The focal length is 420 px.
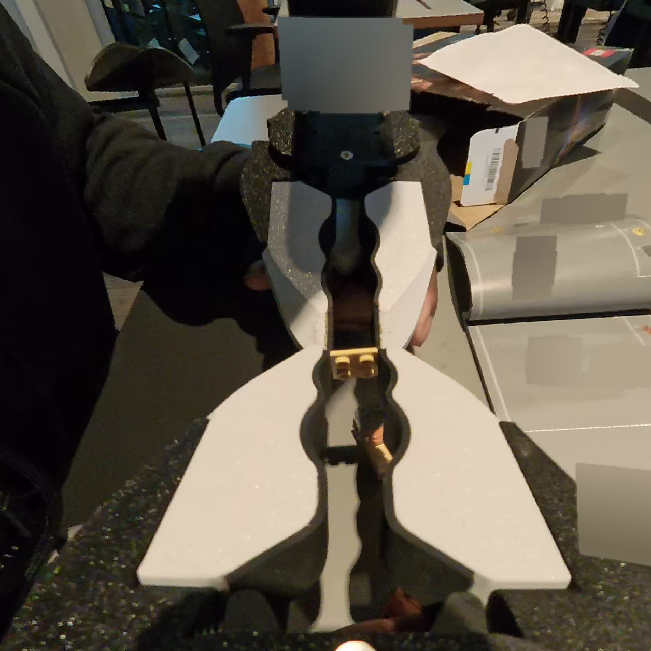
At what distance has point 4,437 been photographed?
0.19 m

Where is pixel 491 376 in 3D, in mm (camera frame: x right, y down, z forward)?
(101, 32, 241)

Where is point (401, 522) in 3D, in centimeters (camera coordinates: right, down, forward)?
(1.4, 3.4, 6.7)

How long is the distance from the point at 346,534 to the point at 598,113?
54.1cm

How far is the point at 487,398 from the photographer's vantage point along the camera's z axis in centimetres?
23.4

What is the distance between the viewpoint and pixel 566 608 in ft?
0.17

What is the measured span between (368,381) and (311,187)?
0.382 feet

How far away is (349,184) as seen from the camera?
206 mm

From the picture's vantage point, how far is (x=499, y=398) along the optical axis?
227 mm

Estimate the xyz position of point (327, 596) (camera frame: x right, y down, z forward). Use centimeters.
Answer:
(0.2, 11.6, 16.2)

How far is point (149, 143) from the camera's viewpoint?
1.081 ft

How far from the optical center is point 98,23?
11.630 ft

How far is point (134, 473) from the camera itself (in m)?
0.22

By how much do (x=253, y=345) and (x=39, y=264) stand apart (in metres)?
0.12

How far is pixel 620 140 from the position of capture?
50.5cm
